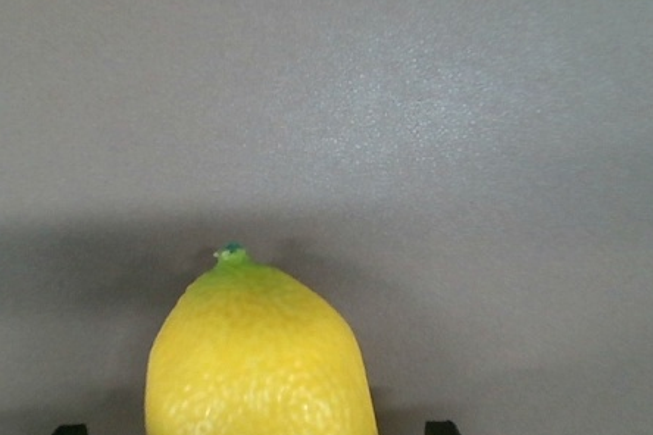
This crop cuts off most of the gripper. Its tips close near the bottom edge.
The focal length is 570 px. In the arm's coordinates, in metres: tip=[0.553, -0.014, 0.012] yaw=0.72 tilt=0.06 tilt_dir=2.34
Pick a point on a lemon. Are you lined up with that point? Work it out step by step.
Lemon: pixel (261, 428)
Spot straight below the gripper: (258, 431)
Gap right in the image ≈ 0.002 m
Gap up in the image ≈ 0.016 m
Image right, in the arm's axes = (cos(yaw), sin(yaw)) = (cos(0.72), sin(0.72)) = (0.752, 0.659)
Image up, in the arm's axes = (-sin(yaw), cos(yaw)) = (-0.659, 0.752)
Move = gap right × image right + gap up × image up = 0.002 × (0.752, 0.659) + 0.016 × (-0.659, 0.752) = (-0.009, 0.013) m
Target = tip + move = (0.553, -0.014) + (-0.009, 0.013) = (0.544, -0.001) m
Length of the move = √((-0.009)² + 0.013²) = 0.016 m
Lined up (within 0.02 m)? 0.016 < 0.02, so yes
